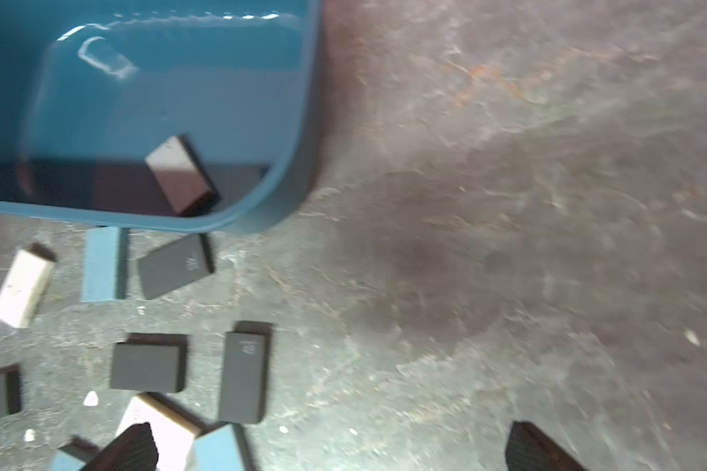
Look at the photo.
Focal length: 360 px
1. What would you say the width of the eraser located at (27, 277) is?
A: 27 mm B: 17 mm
A: 27 mm
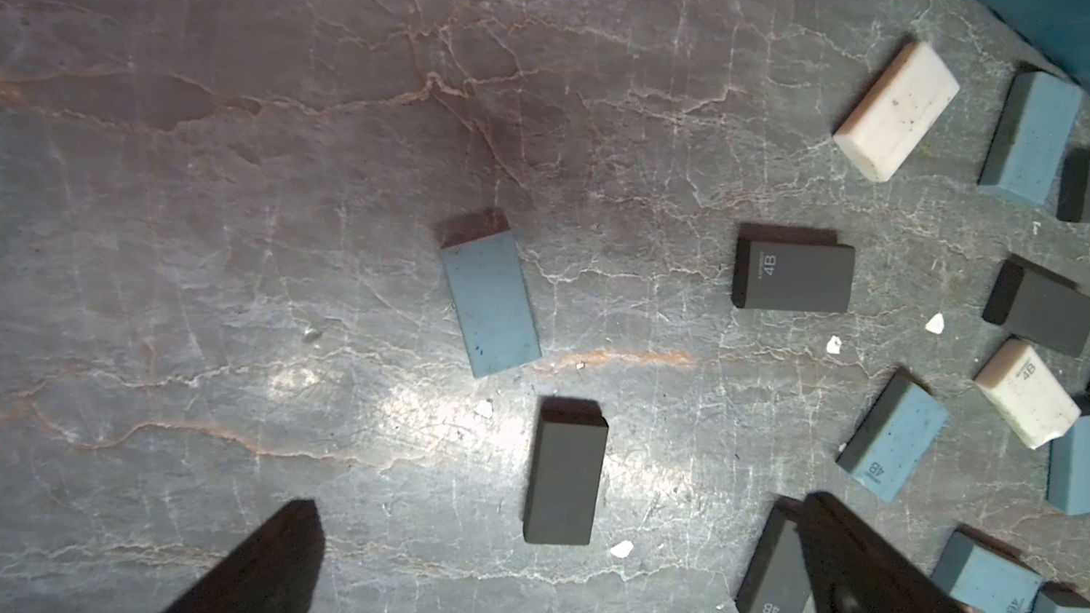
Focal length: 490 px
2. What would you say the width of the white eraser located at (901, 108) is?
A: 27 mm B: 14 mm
A: 27 mm
